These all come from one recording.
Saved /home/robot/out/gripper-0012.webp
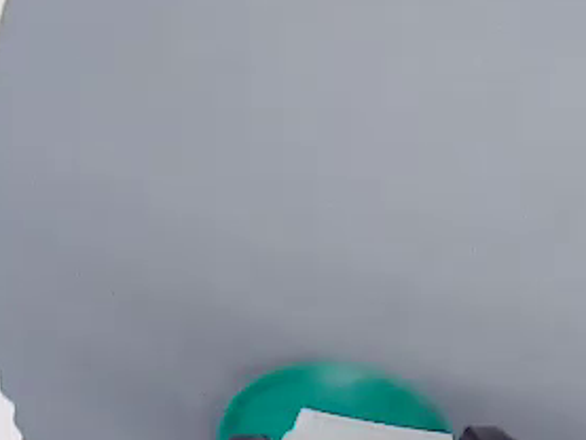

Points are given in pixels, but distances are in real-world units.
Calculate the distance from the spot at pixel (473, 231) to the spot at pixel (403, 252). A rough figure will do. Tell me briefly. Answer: 23 mm or so.
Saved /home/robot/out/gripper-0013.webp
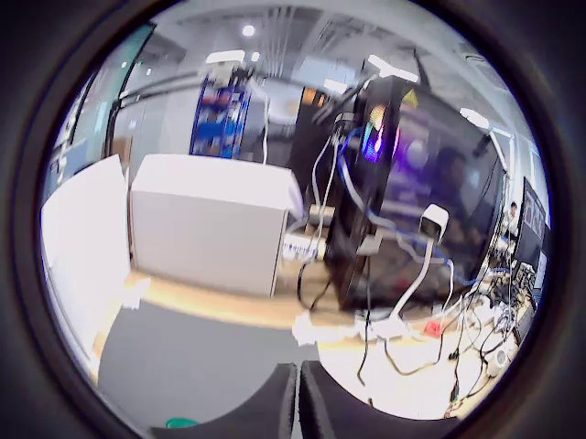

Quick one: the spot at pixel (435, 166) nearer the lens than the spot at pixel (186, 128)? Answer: Yes
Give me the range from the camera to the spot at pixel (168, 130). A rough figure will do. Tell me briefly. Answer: I'd say 3410 mm.
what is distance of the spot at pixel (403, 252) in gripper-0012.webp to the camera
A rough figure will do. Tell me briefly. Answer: Looks like 193 mm.
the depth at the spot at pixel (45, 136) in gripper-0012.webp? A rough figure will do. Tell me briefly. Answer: Depth: 228 mm.
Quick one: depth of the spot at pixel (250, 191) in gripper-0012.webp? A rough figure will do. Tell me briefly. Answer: Close to 205 mm.
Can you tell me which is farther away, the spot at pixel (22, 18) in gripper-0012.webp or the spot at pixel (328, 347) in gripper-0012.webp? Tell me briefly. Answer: the spot at pixel (22, 18) in gripper-0012.webp
